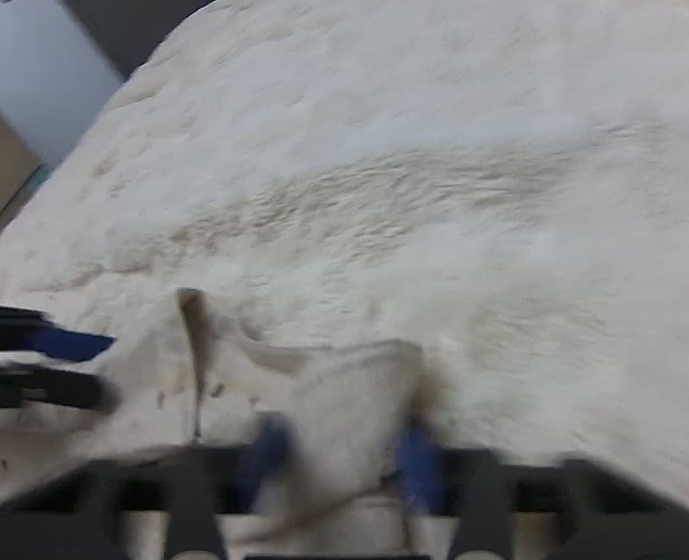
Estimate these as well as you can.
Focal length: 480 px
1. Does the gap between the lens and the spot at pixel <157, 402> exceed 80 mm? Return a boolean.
True
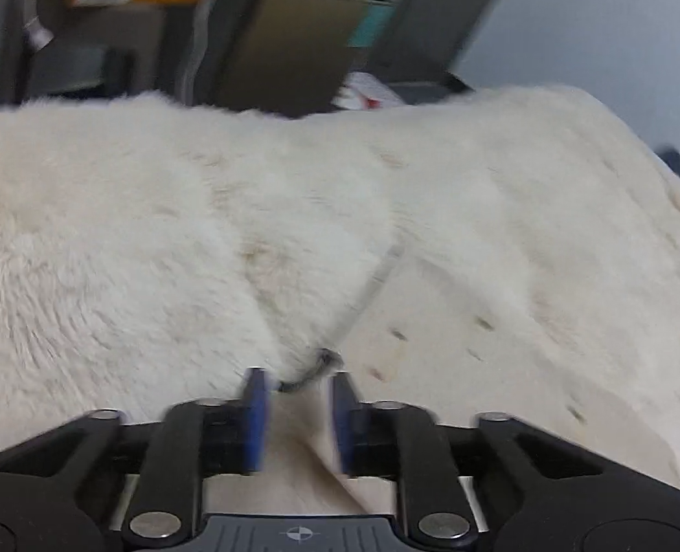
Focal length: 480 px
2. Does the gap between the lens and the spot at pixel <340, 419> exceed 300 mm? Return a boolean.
False
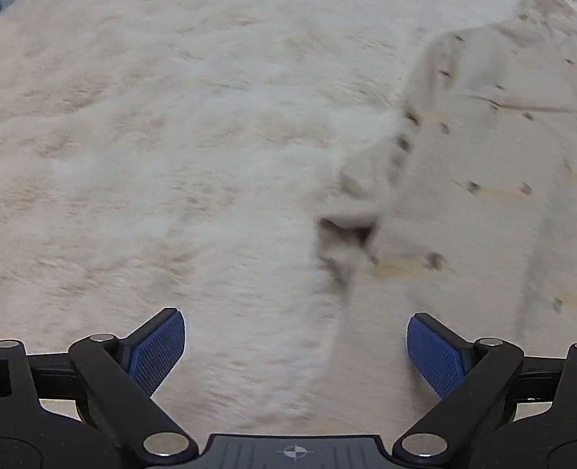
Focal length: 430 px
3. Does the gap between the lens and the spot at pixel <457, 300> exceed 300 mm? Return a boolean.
False
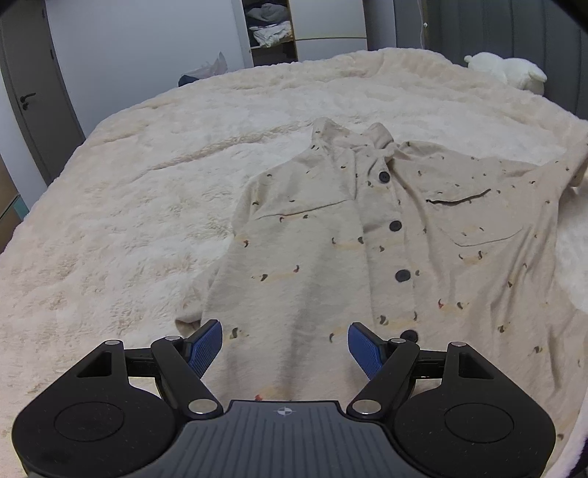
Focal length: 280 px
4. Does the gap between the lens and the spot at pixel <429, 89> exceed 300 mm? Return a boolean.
True
